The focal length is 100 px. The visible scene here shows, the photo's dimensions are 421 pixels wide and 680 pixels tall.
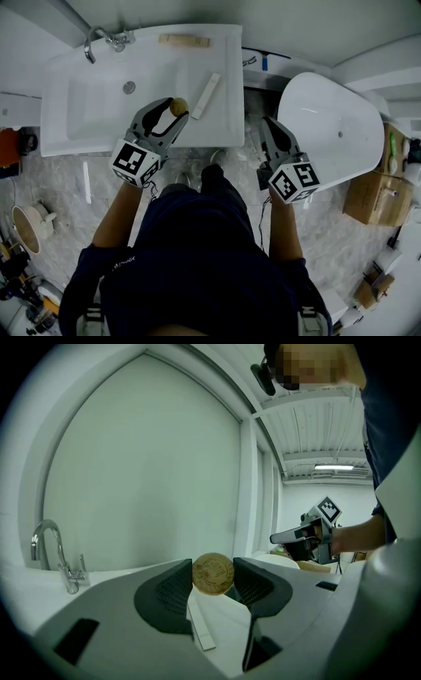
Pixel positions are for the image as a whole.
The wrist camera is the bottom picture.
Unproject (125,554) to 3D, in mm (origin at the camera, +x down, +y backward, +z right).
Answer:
(223, -399, -445)

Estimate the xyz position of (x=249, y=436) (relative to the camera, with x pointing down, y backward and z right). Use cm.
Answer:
(-101.6, -109.2, 52.0)

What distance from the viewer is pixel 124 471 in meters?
0.382

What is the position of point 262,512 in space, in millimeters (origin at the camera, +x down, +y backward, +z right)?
(25, -1807, 1014)

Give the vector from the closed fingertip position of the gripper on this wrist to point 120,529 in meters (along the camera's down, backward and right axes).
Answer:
(0.038, -0.278, -0.453)

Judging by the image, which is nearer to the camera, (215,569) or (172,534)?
(215,569)

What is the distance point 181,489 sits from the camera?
2.091 feet

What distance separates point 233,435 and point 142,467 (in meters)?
1.175

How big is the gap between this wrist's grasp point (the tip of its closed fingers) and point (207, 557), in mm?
15

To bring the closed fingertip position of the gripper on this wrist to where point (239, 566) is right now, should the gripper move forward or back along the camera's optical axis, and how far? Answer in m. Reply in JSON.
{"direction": "back", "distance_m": 0.023}

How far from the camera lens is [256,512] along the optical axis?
1582 mm

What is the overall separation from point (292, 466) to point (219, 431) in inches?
124.77

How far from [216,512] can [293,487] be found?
13.064 ft

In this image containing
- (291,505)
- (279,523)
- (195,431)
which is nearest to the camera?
(195,431)

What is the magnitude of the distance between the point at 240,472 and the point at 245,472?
7.0cm

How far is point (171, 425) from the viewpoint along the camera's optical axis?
1.719ft

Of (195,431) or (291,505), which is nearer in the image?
(195,431)

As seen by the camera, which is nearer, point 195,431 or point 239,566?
point 239,566

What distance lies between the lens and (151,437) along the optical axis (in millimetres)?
446

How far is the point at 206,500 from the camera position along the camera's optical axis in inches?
31.79

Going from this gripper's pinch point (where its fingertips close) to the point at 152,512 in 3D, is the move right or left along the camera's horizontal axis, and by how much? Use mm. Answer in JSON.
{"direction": "left", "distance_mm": 333}

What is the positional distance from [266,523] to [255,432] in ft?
5.173

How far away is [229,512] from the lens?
1.051 metres

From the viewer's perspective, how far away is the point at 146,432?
0.420 meters

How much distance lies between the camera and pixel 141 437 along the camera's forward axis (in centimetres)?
40.8

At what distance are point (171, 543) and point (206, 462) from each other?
682 mm

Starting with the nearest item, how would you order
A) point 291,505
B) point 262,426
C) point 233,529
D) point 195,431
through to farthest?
1. point 195,431
2. point 233,529
3. point 262,426
4. point 291,505
